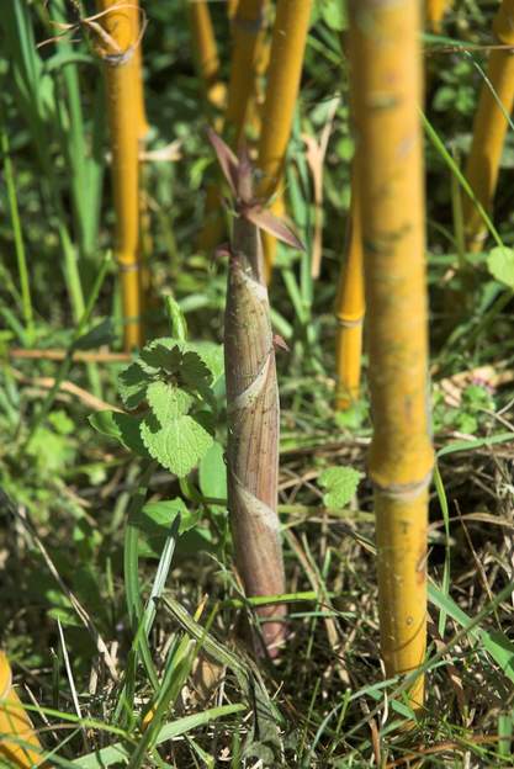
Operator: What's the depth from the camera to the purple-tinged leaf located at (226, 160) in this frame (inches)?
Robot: Roughly 26.5 in.
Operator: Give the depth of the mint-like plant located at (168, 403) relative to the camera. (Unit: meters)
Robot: It's about 0.804 m away.
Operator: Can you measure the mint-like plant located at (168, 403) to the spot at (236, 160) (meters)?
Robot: ~0.175 m
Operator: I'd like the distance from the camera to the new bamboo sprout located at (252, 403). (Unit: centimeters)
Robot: Roughly 78.2 cm.
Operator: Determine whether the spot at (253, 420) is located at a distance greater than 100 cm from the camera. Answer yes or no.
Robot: No
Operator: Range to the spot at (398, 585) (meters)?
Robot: The depth is 0.762 m.
